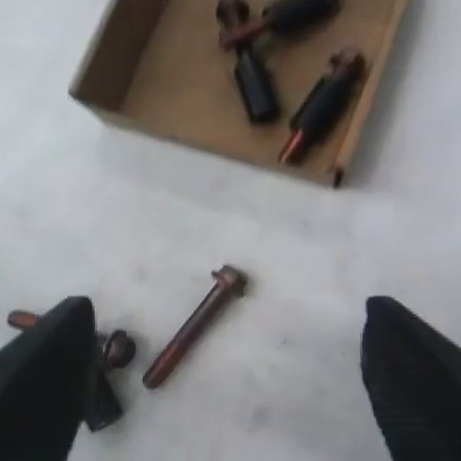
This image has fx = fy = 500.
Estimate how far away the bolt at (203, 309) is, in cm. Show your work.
Physical size ≈ 7.0 cm
Edge pixels: (144, 375), (239, 270)
Apparent size = √((239 - 144)² + (375 - 270)²) = 142 px
Distance from the camera = focal length · physical size / apparent size = 500 · 7.0 / 142 = 24.6 cm
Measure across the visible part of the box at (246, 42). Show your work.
Physical size ≈ 15.4 cm
Edge pixels: (109, 4), (378, 80)
Apparent size = √((378 - 109)² + (80 - 4)²) = 280 px
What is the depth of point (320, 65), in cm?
28.8
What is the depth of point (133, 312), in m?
0.267
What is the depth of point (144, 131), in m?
0.288
